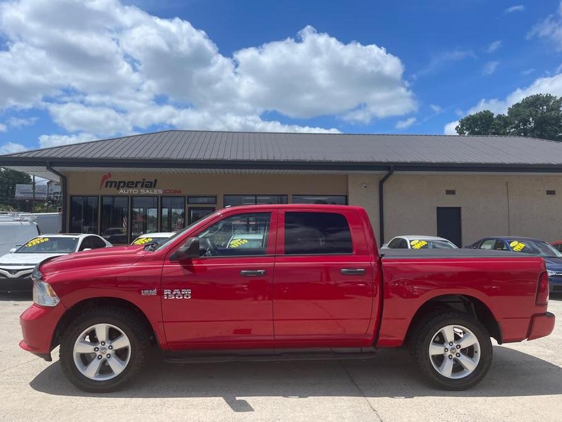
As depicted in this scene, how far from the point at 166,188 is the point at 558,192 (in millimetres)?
17507

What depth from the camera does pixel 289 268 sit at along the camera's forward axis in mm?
4230

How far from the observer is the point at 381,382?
4.58m

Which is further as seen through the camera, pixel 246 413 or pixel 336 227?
pixel 336 227

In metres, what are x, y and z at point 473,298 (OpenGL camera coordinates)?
(2.10, -0.96, -4.55)

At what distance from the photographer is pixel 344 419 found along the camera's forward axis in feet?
11.9

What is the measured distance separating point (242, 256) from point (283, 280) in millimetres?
486

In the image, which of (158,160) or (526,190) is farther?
(526,190)

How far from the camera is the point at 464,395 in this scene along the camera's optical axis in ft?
14.0

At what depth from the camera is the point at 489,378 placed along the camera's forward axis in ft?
15.7

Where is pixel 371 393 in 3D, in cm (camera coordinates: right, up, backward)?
(92, -187, -426)

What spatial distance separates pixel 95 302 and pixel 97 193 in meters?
14.8

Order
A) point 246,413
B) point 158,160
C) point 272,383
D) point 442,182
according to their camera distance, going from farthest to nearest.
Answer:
point 442,182 → point 158,160 → point 272,383 → point 246,413

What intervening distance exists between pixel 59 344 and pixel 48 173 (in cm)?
1593

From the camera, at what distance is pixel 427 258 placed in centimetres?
445

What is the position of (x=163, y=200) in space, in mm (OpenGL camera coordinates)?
(-5115, 463, -18017)

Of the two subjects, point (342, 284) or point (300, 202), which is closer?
point (342, 284)

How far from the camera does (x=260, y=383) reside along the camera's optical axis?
4475 millimetres

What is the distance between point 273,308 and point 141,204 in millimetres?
15141

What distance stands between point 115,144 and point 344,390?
1690 cm

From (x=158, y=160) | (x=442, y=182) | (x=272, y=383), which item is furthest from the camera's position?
(x=442, y=182)

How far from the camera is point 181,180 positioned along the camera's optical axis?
1793cm

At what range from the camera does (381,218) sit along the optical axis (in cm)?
1791
